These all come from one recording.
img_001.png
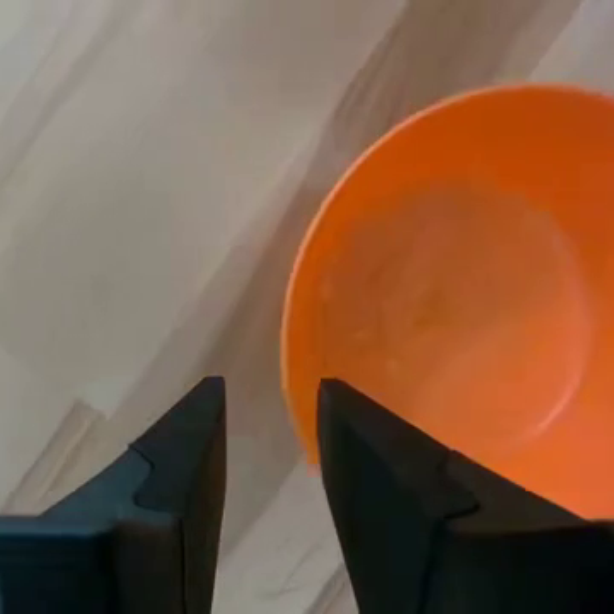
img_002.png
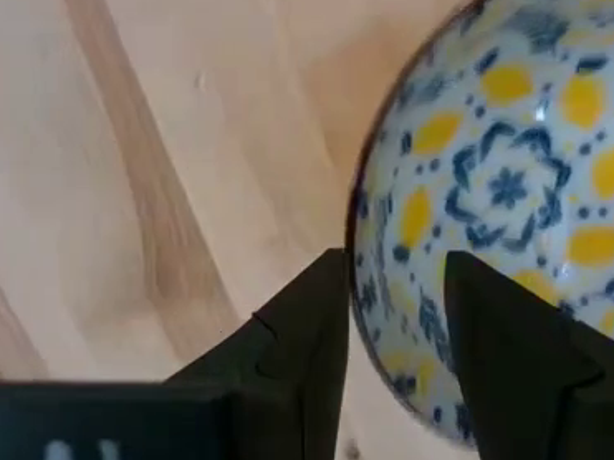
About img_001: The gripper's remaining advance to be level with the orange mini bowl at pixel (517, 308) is 70 millimetres.
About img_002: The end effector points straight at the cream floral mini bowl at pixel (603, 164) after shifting 65 millimetres to the right and 6 millimetres up.
